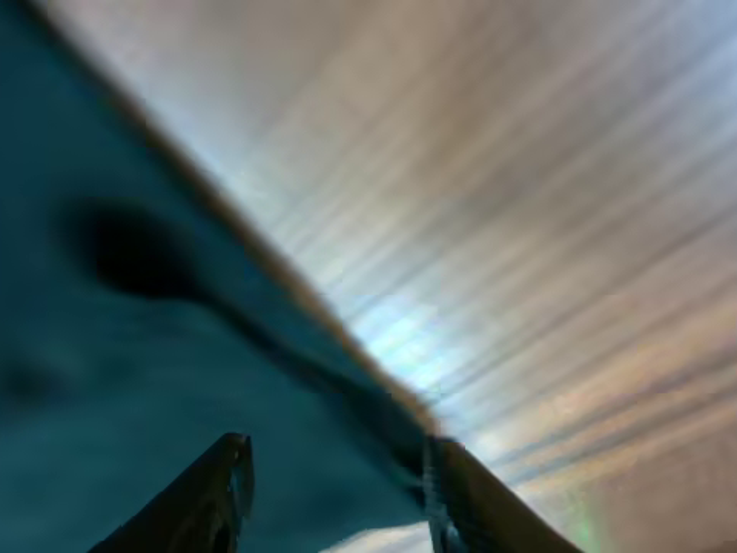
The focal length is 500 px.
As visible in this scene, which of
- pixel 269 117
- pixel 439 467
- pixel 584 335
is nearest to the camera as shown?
pixel 439 467

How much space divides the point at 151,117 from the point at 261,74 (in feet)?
0.09

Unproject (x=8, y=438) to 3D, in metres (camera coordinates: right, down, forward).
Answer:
(-0.136, 0.061, 0.178)

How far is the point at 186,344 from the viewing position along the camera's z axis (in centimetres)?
14.7

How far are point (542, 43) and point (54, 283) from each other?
0.14 meters

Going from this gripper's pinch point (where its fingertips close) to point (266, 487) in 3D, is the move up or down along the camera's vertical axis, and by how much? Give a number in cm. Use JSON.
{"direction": "down", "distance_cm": 4.3}

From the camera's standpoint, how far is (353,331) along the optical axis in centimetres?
14.0

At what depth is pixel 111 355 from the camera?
15.2 centimetres

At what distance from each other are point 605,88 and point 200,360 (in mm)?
127

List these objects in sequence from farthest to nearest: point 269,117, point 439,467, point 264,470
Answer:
point 264,470 > point 269,117 > point 439,467

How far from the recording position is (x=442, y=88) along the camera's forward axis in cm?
10.4

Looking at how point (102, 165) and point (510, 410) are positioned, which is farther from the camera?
point (510, 410)

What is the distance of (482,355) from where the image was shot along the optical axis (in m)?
0.14

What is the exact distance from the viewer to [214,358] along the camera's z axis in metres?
0.15

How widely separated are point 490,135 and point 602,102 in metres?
0.02

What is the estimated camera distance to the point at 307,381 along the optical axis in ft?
0.50

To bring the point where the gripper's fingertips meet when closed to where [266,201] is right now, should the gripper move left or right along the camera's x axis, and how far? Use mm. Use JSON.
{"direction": "left", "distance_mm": 19}

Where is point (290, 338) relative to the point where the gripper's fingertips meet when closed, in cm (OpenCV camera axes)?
(-1.6, -1.7, 4.8)

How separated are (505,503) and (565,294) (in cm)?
7.4

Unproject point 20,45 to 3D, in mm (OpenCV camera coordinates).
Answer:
(-76, -51, 103)

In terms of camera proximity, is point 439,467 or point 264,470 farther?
point 264,470

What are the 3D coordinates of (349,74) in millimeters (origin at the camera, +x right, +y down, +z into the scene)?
(-4, -42, 103)

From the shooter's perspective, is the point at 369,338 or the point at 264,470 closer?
the point at 369,338

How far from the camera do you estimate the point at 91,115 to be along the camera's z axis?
0.11m

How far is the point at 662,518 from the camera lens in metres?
0.17

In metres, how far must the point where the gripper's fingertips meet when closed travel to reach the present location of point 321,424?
0.07

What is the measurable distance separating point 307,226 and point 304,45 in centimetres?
4.1
